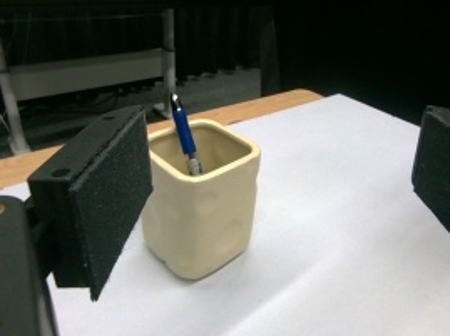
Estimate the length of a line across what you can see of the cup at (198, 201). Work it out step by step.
Physical size ≈ 13.6 cm
Edges: (192, 279), (206, 120)
Apparent size = √((206 − 192)² + (279 − 120)²) = 160 px
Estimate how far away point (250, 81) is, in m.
2.741
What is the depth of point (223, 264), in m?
0.318
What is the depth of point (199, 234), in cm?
27.7
